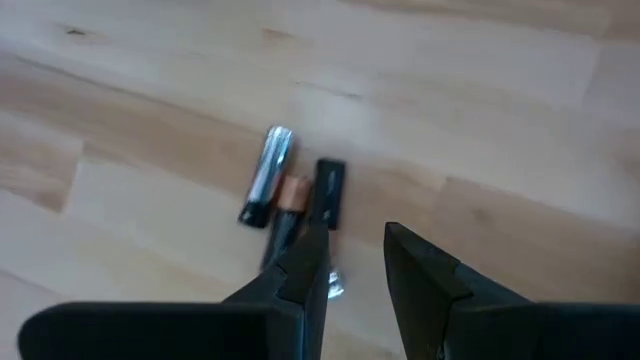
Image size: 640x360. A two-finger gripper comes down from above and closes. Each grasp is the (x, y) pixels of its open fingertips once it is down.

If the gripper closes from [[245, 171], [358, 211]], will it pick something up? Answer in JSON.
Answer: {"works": true}

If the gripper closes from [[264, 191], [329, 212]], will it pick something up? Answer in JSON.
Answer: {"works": false, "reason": "too_narrow"}

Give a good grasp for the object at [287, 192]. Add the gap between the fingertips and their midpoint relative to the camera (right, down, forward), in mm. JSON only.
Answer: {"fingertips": [[235, 178], [363, 222]], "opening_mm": 67, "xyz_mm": [-13, 8, 159]}

